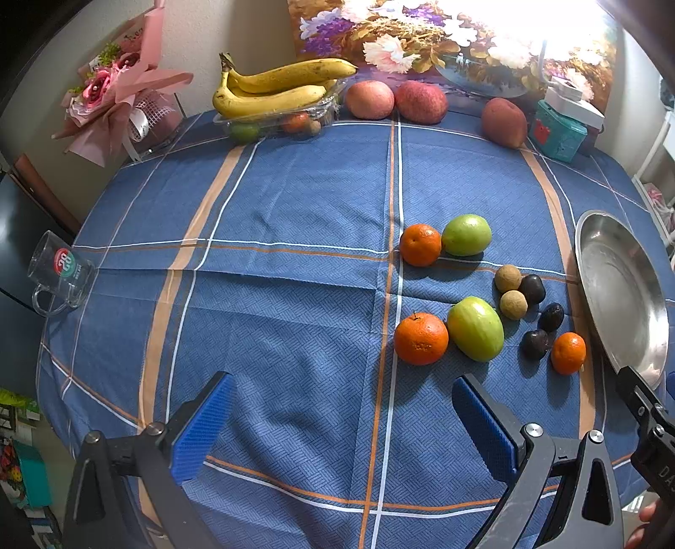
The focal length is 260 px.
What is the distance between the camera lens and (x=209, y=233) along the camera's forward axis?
258mm

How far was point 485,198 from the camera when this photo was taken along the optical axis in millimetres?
241

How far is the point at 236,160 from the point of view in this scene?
31.0cm

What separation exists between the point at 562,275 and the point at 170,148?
0.66m

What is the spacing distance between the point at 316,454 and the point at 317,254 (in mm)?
168

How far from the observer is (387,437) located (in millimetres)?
167

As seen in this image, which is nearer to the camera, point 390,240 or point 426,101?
point 390,240

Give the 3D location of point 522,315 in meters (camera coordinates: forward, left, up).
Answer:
(0.179, -0.152, -0.015)

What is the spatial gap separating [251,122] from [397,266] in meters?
0.29

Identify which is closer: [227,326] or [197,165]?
[227,326]

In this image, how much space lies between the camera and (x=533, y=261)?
0.21 m

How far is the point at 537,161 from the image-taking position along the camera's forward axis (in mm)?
266

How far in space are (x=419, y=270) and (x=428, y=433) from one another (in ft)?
0.44

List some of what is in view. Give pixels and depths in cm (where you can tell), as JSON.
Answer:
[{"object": "clear tray", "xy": [273, 126]}, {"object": "pink bouquet", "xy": [122, 101]}, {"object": "orange", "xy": [420, 338], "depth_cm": 16.4}, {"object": "glass mug", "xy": [58, 272]}]

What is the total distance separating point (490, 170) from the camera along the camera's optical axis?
258 millimetres

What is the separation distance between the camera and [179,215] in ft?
0.92

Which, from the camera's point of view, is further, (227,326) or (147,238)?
(147,238)

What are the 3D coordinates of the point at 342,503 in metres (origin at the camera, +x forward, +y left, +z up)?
(0.146, -0.001, -0.151)
